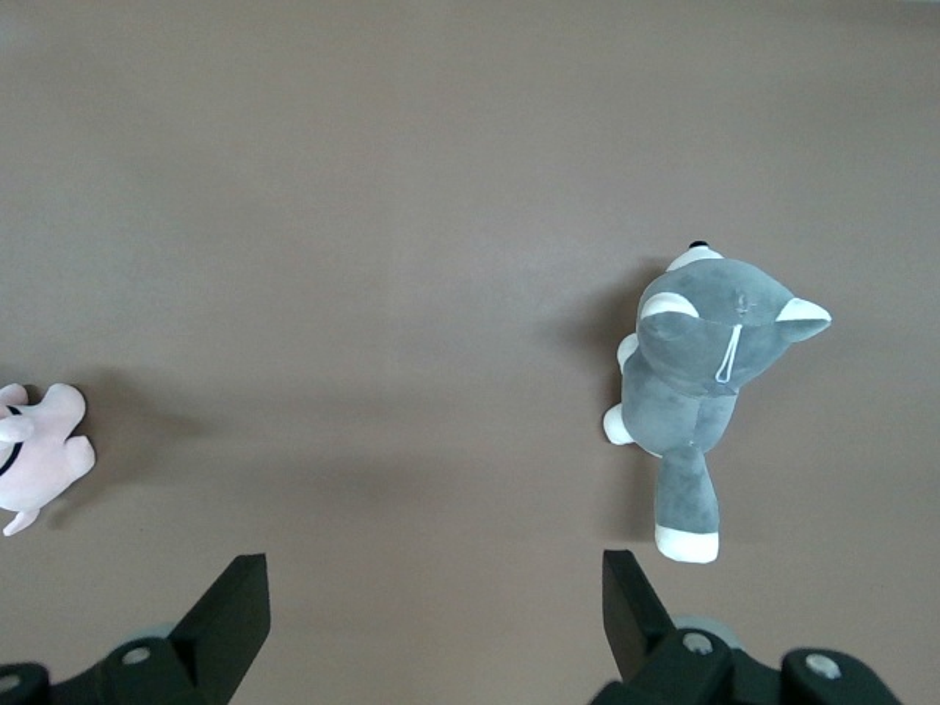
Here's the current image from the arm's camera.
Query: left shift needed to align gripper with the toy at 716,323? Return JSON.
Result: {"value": false}
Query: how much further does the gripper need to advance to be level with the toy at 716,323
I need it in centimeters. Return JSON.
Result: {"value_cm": 26.5}
